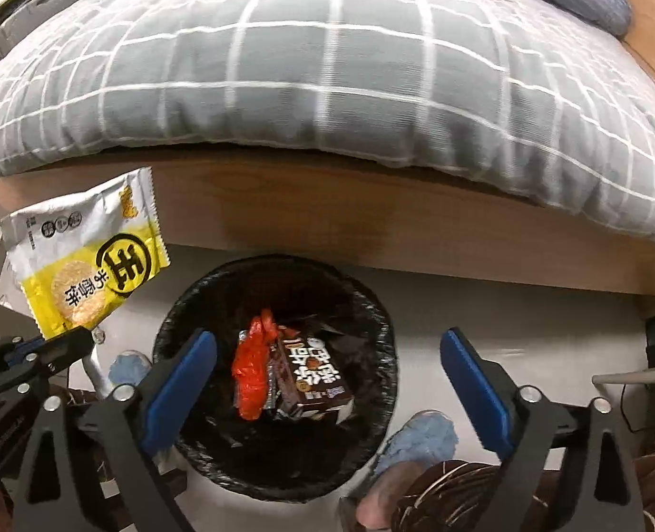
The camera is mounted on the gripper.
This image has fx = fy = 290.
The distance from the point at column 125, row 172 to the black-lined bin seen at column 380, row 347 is 308 mm.
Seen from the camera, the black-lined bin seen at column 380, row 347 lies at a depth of 305 mm.
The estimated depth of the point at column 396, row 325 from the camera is 571 mm.
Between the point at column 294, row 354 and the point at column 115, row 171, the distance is 336 mm.
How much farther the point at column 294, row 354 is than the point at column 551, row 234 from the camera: 200 mm.
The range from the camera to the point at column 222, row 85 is 124 mm.
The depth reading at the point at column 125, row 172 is 207 mm.
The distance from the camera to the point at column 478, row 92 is 117 mm.
